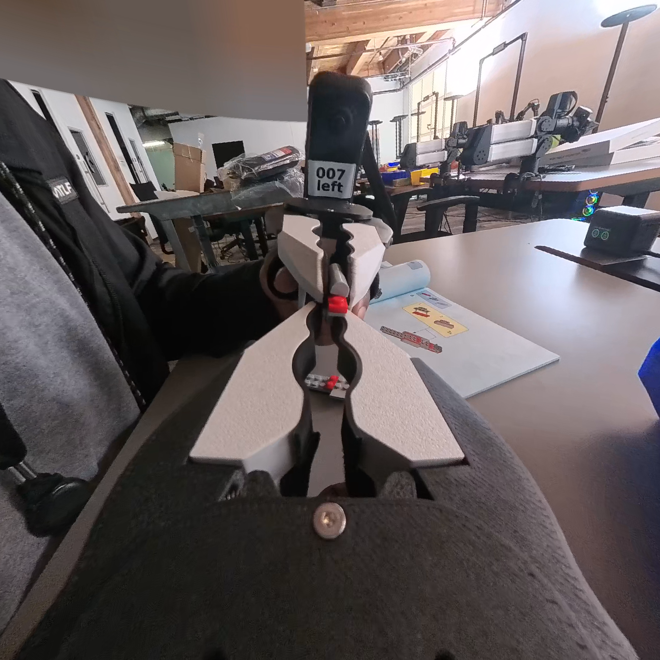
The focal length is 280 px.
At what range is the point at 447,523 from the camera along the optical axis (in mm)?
51

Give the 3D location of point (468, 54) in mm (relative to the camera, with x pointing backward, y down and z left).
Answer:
(-4758, -4729, -2384)

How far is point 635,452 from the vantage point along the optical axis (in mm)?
175

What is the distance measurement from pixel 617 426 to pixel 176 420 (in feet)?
0.886

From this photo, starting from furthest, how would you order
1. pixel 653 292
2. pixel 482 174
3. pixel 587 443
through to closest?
pixel 482 174 > pixel 653 292 > pixel 587 443

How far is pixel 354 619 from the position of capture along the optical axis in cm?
4.0

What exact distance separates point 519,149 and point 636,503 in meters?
1.315

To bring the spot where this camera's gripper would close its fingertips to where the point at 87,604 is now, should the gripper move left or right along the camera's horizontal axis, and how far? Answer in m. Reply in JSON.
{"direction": "left", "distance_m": 0.036}

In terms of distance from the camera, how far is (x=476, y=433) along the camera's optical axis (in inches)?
2.81

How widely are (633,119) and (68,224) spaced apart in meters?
4.874

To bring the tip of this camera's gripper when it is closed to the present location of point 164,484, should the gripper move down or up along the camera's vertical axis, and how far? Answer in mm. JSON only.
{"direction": "down", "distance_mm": 47}

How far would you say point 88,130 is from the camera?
4059mm

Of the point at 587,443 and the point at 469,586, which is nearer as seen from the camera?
the point at 469,586

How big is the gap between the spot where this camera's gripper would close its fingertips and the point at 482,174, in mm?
1784

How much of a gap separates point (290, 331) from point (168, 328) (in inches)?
11.40

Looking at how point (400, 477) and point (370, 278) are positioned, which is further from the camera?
point (370, 278)

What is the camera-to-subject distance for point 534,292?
362 millimetres

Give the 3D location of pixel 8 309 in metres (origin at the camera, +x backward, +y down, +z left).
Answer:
(-0.166, -0.012, 0.193)

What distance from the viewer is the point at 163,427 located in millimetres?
71

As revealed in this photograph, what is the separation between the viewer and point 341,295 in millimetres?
124

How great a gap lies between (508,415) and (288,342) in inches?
7.69

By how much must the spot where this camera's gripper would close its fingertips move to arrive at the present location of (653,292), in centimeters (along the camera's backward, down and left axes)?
(-17.3, -3.0, -38.3)

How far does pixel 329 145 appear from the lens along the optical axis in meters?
0.214

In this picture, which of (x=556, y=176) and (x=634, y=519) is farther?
(x=556, y=176)

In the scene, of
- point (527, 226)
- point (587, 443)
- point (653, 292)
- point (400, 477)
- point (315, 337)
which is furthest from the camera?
point (527, 226)

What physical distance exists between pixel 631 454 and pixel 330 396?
0.662 feet

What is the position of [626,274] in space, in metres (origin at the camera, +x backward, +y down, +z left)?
(-0.373, -0.074, -0.398)
